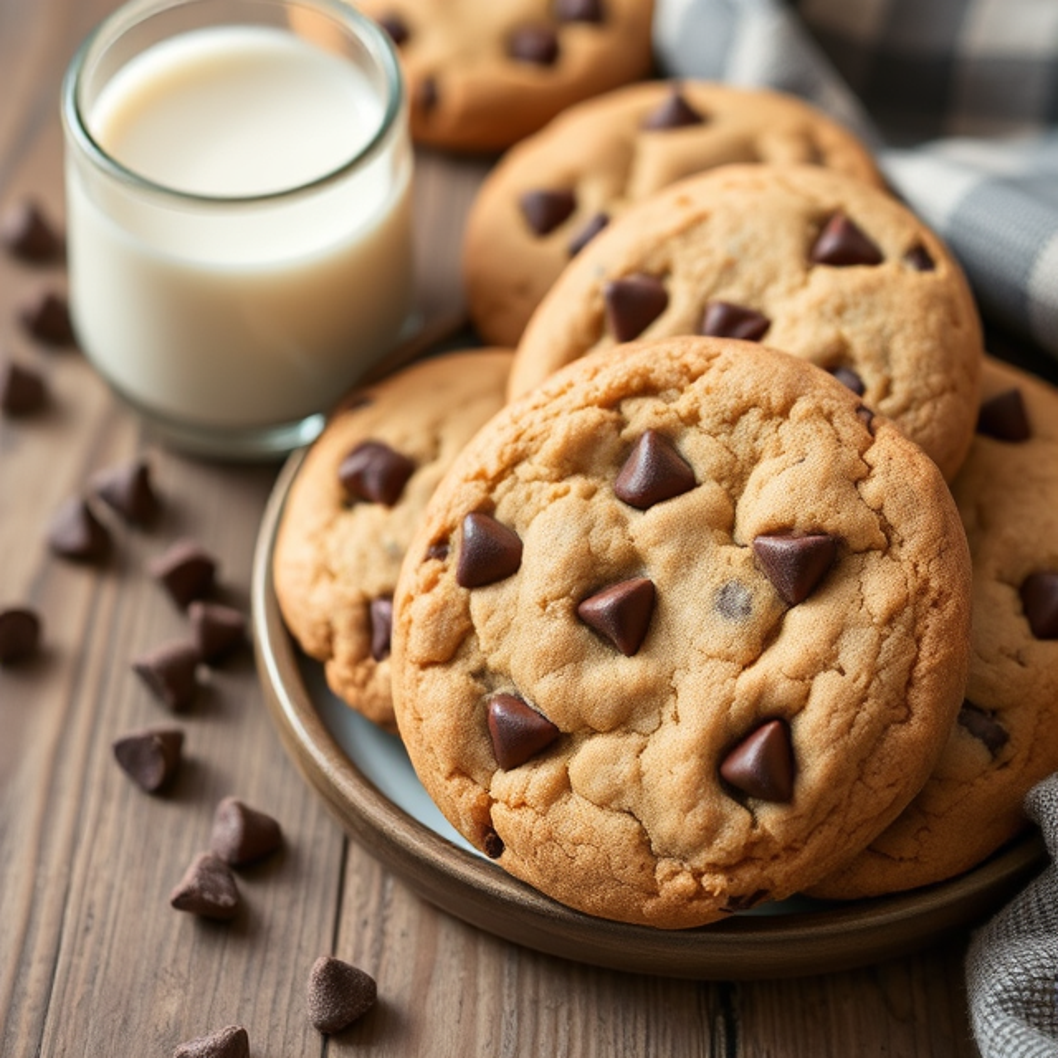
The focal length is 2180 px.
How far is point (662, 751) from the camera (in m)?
0.305
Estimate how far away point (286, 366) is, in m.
0.377
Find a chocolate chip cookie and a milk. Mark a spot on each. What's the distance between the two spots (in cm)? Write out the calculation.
Chocolate chip cookie: pixel (680, 630), depth ≈ 30.9 cm
Milk: pixel (238, 230), depth ≈ 35.6 cm
Difference in the image plane ≈ 9.4 cm
Depth difference = 35.6 - 30.9 = 4.7 cm
Straight-line distance = √(difference in the image plane² + depth difference²) = √(9.4² + 4.7²) = 10.5 cm
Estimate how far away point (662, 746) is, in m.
0.306
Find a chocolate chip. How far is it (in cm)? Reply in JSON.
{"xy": [653, 473], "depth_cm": 31.2}
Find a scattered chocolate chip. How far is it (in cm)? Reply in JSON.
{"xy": [338, 994], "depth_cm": 32.5}
